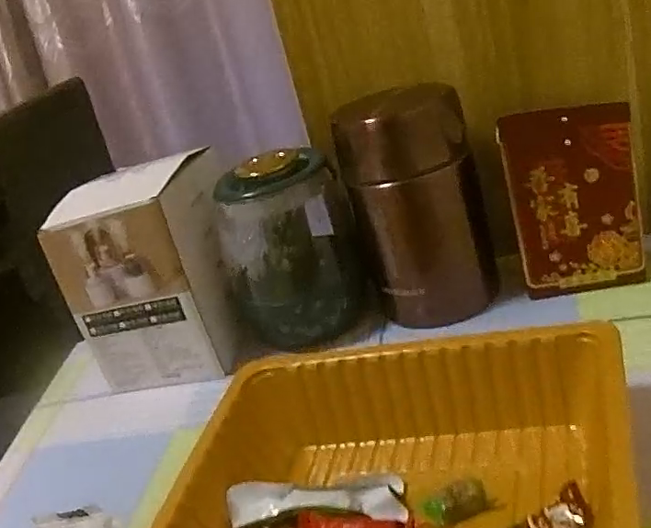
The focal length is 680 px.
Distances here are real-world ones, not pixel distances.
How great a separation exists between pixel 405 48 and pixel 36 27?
1.236 meters

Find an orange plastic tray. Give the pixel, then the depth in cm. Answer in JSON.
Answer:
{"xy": [439, 365], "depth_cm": 44.8}

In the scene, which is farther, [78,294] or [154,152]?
[154,152]

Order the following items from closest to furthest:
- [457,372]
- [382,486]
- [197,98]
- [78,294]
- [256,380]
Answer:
[382,486] → [457,372] → [256,380] → [78,294] → [197,98]

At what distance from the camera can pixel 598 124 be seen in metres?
0.500

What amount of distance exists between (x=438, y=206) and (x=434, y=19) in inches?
6.82

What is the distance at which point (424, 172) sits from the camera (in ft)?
1.783

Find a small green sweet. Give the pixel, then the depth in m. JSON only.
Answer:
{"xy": [455, 501], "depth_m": 0.381}

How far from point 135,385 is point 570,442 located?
419 mm

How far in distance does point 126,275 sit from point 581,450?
402mm

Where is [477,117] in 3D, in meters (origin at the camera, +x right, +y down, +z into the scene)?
(0.131, -0.137, 0.608)

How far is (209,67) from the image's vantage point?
151.6 cm

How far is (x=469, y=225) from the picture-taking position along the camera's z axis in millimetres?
569

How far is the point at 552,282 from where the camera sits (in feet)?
1.860

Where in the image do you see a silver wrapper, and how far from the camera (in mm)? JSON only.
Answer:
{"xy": [310, 501], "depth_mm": 396}

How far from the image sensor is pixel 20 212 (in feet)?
2.726

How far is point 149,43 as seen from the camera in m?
1.480

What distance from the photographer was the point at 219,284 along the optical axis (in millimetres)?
631

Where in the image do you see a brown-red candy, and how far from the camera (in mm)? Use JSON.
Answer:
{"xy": [553, 520], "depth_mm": 335}

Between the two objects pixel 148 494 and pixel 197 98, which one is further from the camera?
pixel 197 98

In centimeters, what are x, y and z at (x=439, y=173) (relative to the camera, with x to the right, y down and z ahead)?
(8.8, -7.4, 54.4)
